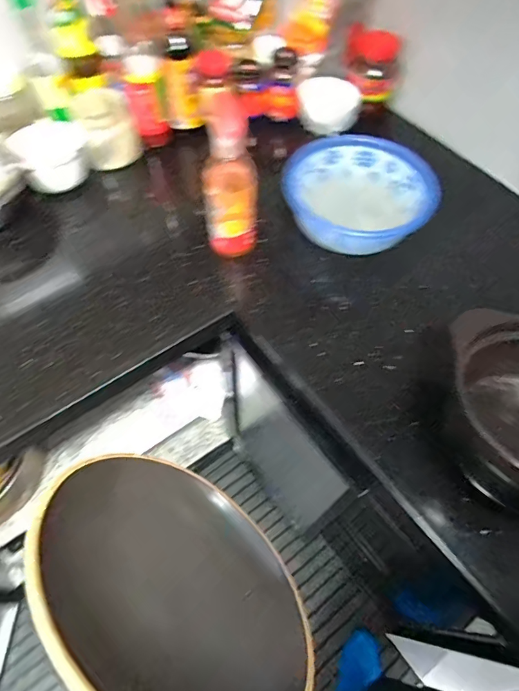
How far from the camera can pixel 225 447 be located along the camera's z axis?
1.259 m

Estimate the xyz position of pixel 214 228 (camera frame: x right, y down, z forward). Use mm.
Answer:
(-70, -182, 679)

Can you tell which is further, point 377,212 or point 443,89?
point 443,89

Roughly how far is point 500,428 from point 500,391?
0.052m

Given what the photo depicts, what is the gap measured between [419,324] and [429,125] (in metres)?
1.027

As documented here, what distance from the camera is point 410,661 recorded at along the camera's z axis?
102.2cm

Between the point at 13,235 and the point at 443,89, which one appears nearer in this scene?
the point at 13,235

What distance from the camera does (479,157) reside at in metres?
1.430

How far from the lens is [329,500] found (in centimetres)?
109.9

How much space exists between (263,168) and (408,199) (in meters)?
0.378

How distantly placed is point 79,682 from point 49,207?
77.8 centimetres

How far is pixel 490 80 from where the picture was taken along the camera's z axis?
0.997 metres

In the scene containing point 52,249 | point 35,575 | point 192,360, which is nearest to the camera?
point 35,575

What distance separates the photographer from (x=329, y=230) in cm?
68.9

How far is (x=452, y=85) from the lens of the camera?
1090 millimetres

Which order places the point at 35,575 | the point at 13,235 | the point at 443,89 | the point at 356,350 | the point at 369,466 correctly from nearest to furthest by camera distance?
the point at 35,575, the point at 369,466, the point at 356,350, the point at 13,235, the point at 443,89

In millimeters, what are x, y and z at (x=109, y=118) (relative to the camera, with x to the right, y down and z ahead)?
(-273, -414, 796)

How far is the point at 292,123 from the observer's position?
871 mm

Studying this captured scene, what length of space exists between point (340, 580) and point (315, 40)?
4.039 feet

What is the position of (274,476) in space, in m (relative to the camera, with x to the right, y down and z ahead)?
(0.042, 0.361, 1.204)

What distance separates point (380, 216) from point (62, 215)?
58.9 cm

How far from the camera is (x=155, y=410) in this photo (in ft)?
3.333

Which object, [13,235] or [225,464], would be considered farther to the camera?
[225,464]
